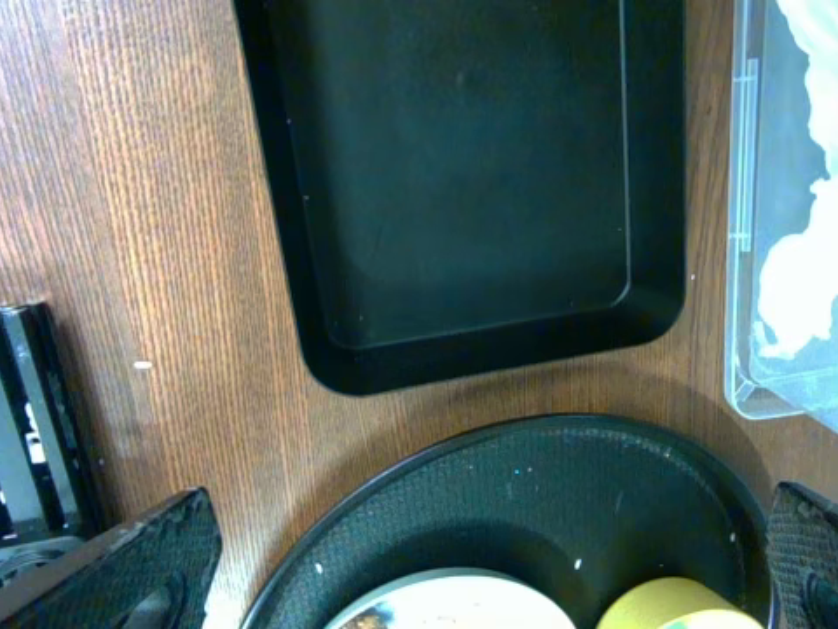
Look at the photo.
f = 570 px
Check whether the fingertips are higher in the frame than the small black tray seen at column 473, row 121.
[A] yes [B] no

[B] no

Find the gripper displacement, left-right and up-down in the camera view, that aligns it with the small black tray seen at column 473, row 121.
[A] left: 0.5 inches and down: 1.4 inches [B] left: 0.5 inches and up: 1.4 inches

[B] left: 0.5 inches and up: 1.4 inches

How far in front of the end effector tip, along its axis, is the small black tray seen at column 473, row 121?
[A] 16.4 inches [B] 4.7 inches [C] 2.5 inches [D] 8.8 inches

[D] 8.8 inches

